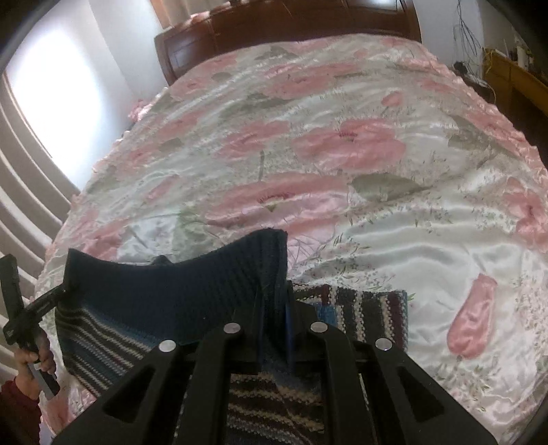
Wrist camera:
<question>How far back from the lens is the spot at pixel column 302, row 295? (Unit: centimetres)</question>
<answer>22.3 cm</answer>
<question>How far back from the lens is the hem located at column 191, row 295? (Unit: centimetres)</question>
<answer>14.9 cm</answer>
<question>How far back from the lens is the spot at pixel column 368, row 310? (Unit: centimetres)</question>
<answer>17.5 cm</answer>
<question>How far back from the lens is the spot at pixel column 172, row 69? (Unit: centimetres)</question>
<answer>107.9 cm</answer>
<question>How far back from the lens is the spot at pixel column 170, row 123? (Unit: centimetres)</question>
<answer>67.5 cm</answer>
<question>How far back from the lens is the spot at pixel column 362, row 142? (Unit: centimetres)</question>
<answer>33.8 cm</answer>
